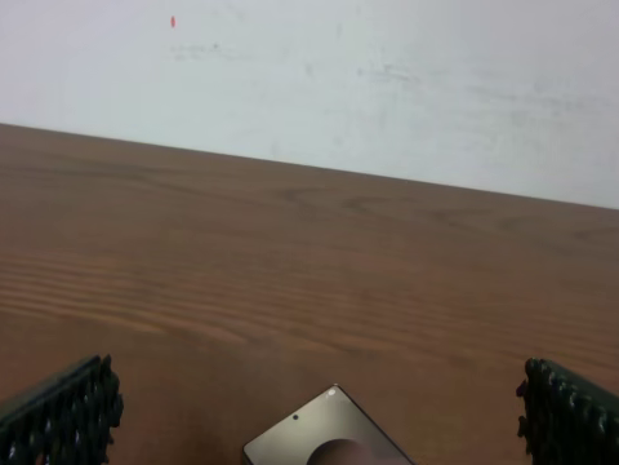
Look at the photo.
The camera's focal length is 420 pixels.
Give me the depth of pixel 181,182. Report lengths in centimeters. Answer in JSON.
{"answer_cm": 51.6}
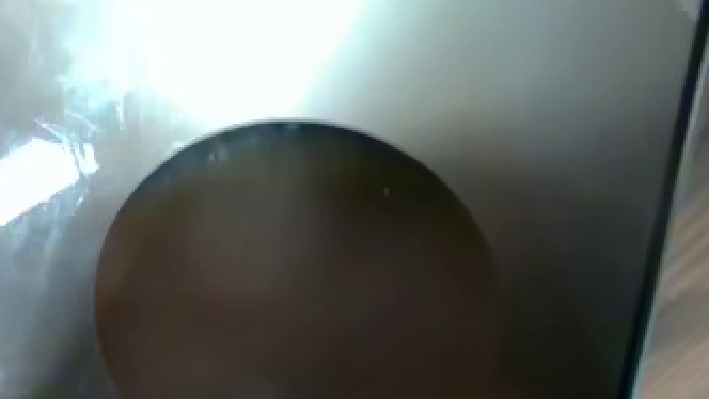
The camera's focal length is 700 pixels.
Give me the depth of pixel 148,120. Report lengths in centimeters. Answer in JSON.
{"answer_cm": 7.1}
